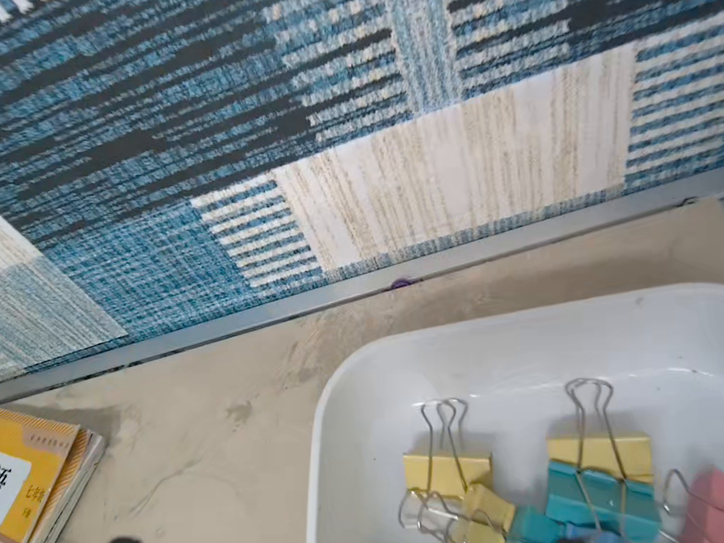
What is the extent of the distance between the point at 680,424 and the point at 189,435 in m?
0.335

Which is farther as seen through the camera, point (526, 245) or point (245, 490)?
point (526, 245)

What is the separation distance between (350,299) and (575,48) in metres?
0.233

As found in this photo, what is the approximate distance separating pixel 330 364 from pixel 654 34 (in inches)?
11.80

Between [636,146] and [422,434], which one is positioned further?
[636,146]

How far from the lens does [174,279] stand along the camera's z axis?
43.2cm

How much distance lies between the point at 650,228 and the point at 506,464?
19.3 cm

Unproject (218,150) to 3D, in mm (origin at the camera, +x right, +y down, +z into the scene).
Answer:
(-104, -80, 350)

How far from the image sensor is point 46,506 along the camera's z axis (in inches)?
13.80

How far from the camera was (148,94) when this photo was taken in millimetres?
320

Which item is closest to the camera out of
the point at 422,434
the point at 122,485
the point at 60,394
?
the point at 422,434

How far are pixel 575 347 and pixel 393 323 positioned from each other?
133 millimetres

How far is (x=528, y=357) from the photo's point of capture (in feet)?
0.992

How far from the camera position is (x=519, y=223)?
0.414m

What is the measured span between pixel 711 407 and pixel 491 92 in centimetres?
22.5

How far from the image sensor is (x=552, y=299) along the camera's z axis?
348 millimetres

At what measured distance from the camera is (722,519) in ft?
0.777

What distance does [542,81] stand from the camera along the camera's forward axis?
0.335 m

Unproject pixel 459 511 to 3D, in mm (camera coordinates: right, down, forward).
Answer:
(58, 135, 287)

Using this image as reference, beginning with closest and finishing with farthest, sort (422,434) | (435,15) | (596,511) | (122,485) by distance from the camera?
(596,511) → (435,15) → (422,434) → (122,485)

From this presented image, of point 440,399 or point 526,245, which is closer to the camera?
point 440,399

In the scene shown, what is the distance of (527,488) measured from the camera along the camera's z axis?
0.286m

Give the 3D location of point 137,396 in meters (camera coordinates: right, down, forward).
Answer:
(-0.198, 0.103, 0.414)
